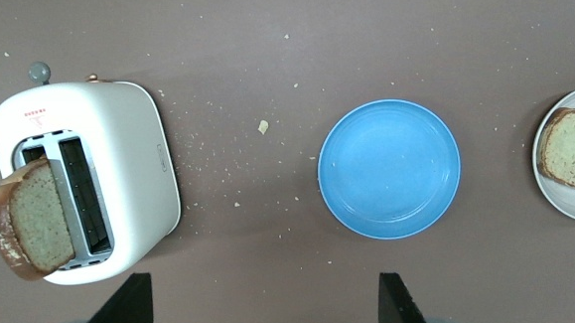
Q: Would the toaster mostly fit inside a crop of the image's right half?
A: no
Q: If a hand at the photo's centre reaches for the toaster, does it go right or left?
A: left
